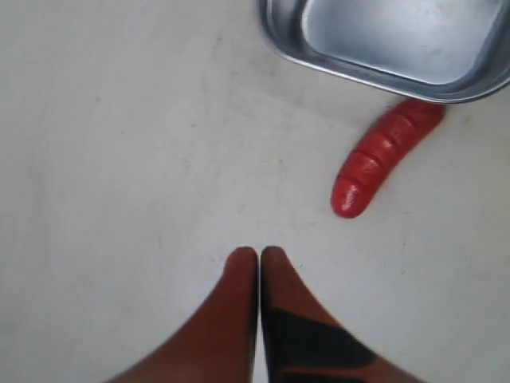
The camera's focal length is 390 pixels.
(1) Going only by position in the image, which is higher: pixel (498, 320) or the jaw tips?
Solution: The jaw tips are higher in the image.
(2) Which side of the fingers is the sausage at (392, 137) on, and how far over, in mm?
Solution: Just about 82 millimeters right.
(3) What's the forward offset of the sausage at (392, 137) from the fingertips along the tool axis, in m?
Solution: Close to 0.129 meters.
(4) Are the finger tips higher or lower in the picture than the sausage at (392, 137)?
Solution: In the picture, the finger tips appear lower than the sausage at (392, 137).
